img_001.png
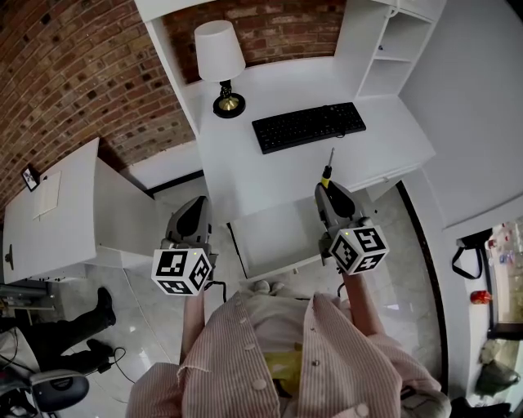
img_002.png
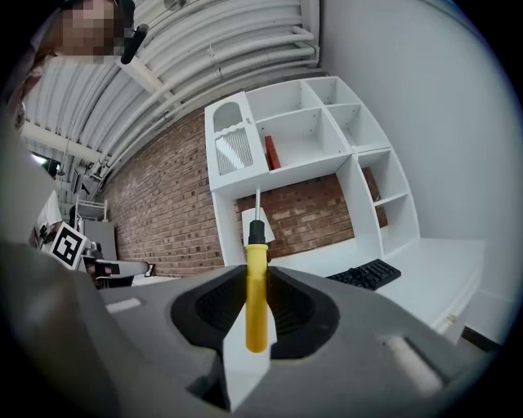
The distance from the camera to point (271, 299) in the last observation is 3.9 inches.
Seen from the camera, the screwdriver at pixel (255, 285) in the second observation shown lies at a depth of 4.2 inches.
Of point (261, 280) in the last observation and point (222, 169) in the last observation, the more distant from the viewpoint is point (222, 169) in the last observation.
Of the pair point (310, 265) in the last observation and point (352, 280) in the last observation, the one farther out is point (310, 265) in the last observation.
